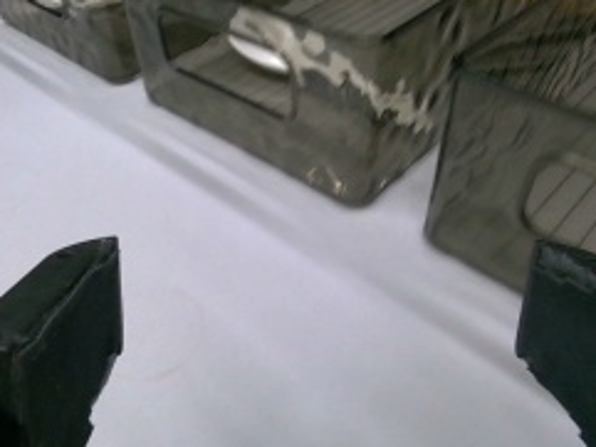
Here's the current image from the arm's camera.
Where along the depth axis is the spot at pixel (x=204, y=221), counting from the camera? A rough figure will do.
0.23 m
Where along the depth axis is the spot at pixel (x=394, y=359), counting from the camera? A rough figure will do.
0.18 m
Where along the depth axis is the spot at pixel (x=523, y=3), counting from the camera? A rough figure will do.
0.25 m
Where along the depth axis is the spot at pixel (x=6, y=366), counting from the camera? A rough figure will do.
0.06 m
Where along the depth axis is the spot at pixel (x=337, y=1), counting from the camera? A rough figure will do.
0.38 m
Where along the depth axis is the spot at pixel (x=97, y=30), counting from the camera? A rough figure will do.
0.29 m
